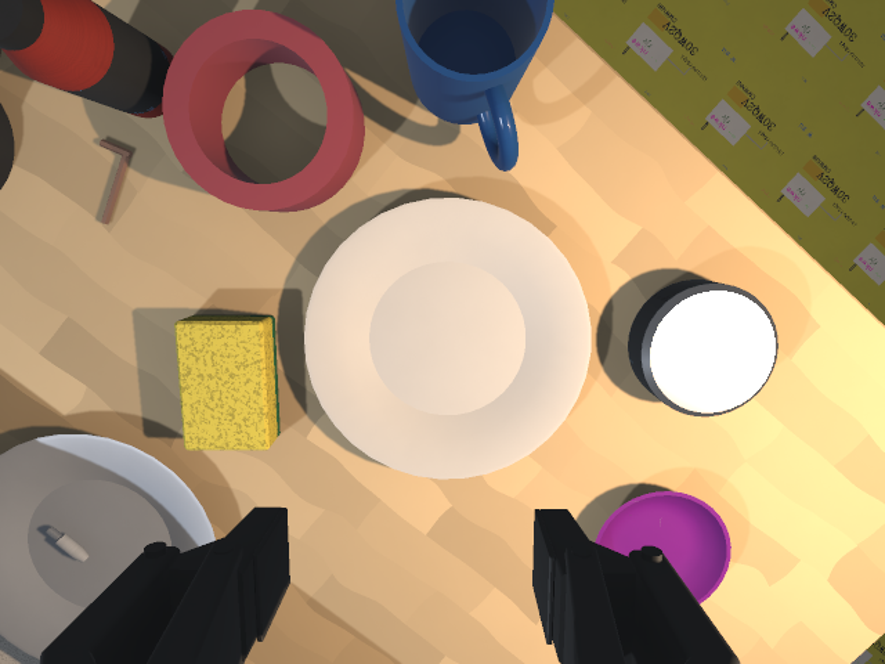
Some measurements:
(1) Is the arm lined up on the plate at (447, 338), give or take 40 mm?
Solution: yes
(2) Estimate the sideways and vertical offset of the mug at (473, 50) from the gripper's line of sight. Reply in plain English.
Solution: Translate 25 mm to the right and 196 mm up.
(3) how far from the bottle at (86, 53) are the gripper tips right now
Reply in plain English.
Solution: Distance is 271 mm.
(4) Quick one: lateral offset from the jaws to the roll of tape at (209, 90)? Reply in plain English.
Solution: For the roll of tape at (209, 90): 129 mm to the left.
